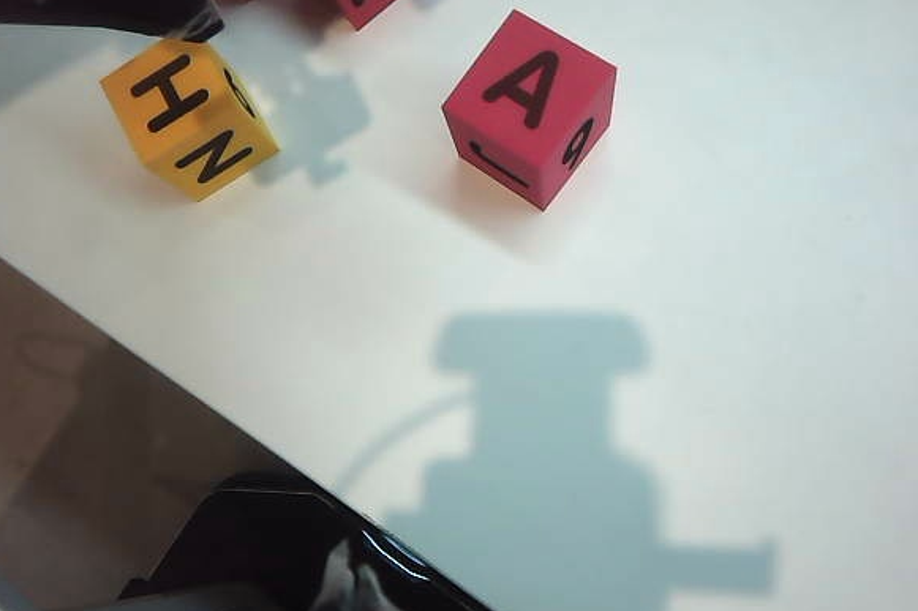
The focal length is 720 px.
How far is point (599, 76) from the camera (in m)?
0.282
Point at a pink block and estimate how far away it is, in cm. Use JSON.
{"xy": [530, 109], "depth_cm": 28.5}
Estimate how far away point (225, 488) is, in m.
1.050
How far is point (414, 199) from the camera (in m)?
0.341
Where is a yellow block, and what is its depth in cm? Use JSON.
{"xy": [188, 117], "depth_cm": 31.4}
